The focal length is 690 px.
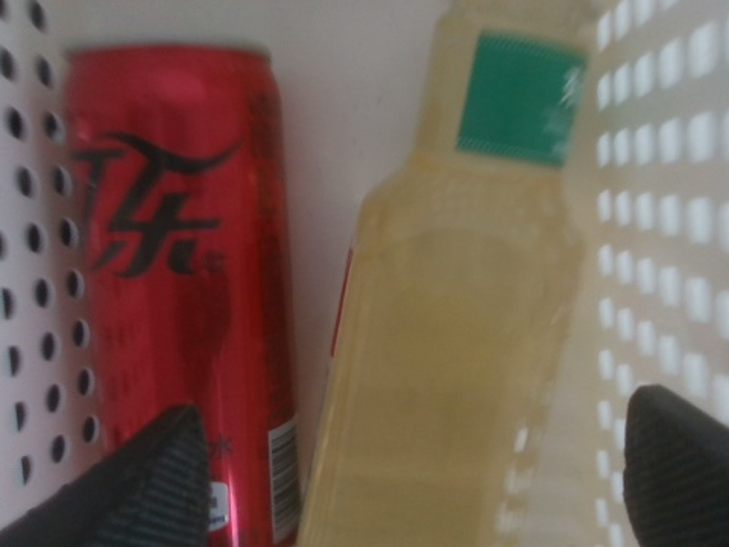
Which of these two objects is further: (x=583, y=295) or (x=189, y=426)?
(x=583, y=295)

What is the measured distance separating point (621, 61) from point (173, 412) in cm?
15.9

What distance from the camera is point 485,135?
0.211 meters

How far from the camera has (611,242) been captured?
0.211m

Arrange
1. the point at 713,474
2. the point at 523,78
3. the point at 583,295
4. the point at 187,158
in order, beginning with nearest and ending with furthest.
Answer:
the point at 713,474
the point at 187,158
the point at 523,78
the point at 583,295

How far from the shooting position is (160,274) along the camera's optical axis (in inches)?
7.36

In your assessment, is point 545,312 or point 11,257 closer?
point 11,257

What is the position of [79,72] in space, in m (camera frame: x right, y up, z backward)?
(-0.078, 0.055, -0.193)

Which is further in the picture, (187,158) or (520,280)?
(520,280)

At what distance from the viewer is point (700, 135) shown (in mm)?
143

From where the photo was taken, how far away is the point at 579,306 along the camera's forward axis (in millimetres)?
230

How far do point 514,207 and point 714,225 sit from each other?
81 mm

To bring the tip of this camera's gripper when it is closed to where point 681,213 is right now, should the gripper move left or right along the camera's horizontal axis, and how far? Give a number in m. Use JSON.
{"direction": "right", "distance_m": 0.062}

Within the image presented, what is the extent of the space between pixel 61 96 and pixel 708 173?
0.186m

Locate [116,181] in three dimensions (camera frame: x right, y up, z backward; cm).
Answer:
(-6.6, 2.4, -18.7)

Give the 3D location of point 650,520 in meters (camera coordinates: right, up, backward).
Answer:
(0.046, -0.039, -0.108)

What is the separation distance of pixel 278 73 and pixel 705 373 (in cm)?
15.7

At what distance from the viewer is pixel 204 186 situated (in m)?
0.184

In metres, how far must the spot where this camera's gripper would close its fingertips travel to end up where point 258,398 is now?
0.089

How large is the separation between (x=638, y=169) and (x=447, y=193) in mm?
57

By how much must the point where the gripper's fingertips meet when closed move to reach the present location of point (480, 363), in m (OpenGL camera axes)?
(0.026, 0.003, -0.094)

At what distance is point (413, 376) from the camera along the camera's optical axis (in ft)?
0.696

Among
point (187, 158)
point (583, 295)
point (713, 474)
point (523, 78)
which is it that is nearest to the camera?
point (713, 474)

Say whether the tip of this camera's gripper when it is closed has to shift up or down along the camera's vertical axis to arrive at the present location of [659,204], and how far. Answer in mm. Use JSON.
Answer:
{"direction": "up", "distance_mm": 48}

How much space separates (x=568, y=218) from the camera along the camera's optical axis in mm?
220

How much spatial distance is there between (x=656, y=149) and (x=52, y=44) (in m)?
0.181

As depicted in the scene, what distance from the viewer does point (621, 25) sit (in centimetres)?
19.8
